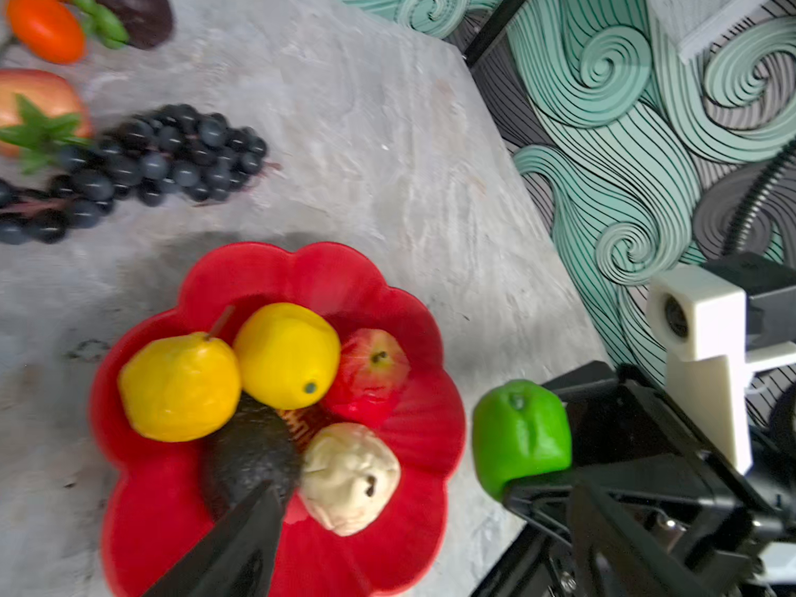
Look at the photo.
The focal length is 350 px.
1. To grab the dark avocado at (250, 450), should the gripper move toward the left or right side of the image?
left
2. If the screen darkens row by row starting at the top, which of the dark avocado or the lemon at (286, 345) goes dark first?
the lemon
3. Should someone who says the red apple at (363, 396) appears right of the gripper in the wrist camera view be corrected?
yes
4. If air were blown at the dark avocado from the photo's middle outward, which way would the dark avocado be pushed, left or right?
left
